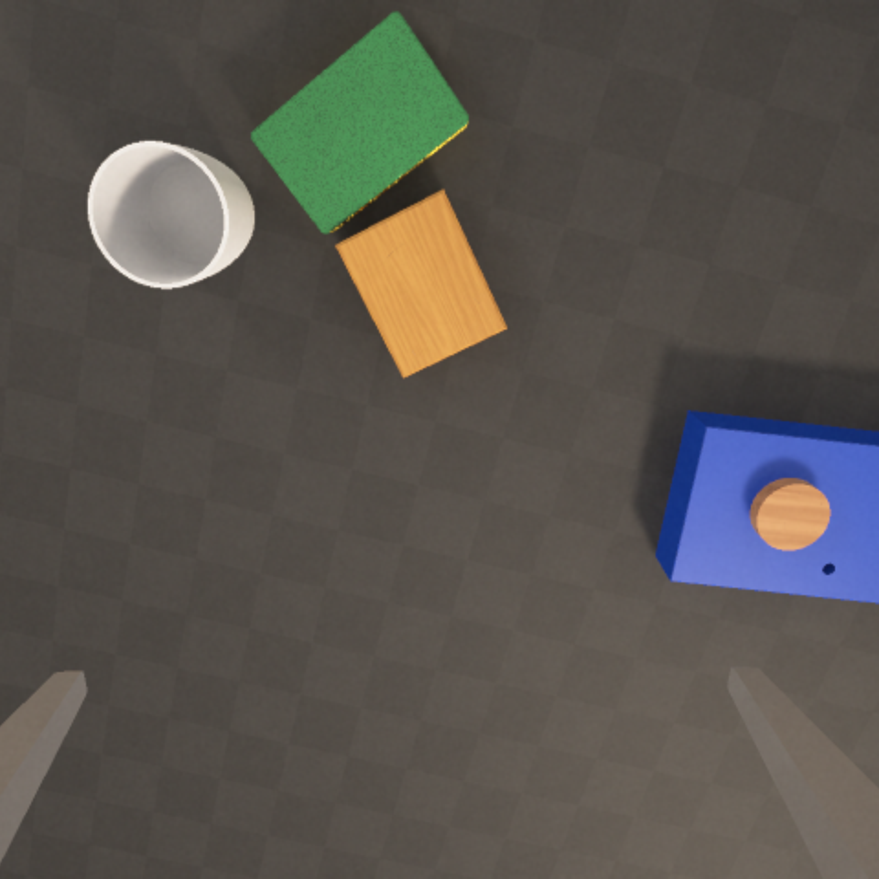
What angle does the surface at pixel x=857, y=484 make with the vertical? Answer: 90 degrees.
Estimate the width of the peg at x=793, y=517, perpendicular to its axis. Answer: 0.04 meters.
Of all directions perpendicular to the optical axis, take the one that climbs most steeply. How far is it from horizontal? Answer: 18 degrees.
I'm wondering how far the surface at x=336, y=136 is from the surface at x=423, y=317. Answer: 0.09 meters.
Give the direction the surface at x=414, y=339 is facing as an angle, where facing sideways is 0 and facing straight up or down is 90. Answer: 90 degrees.
